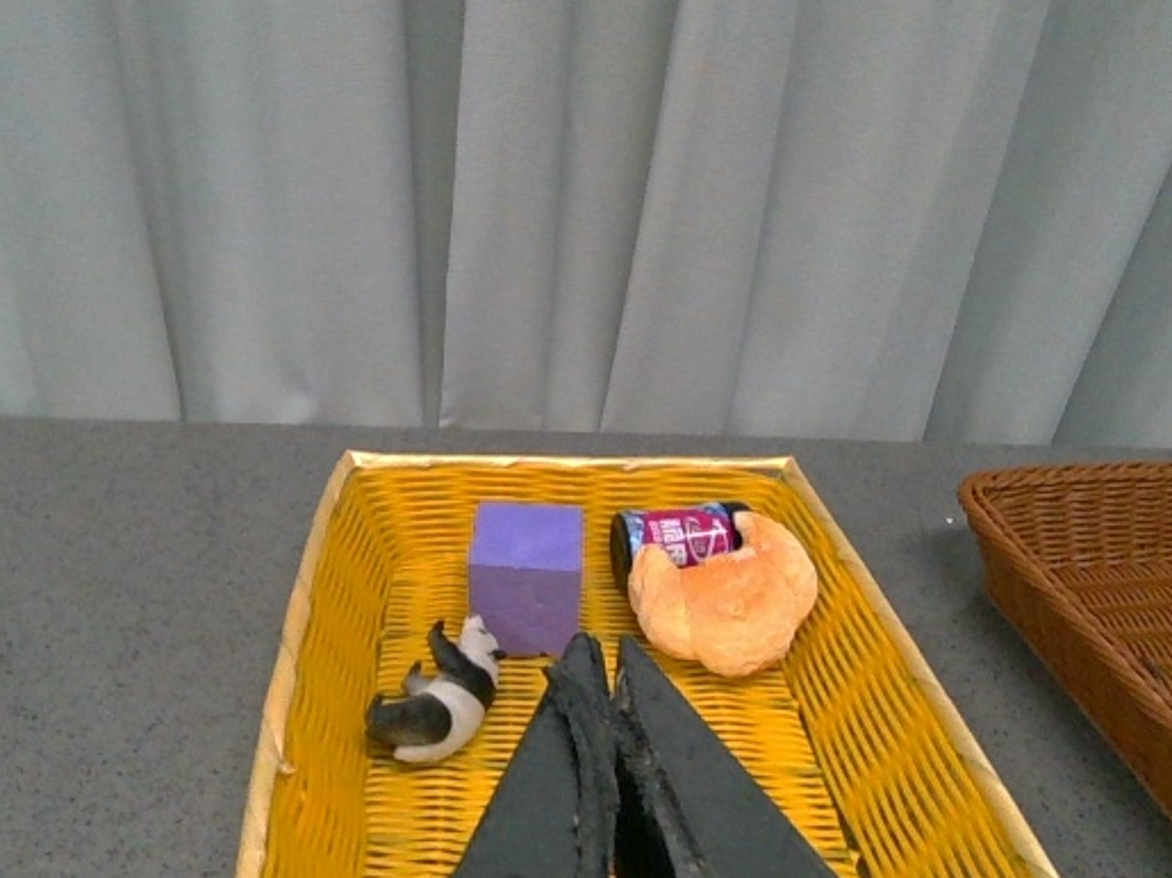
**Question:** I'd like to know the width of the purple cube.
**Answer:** 5.5cm

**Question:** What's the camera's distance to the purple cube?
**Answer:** 44.9cm

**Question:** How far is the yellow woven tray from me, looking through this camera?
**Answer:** 42.0cm

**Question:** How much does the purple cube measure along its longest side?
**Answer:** 7.9cm

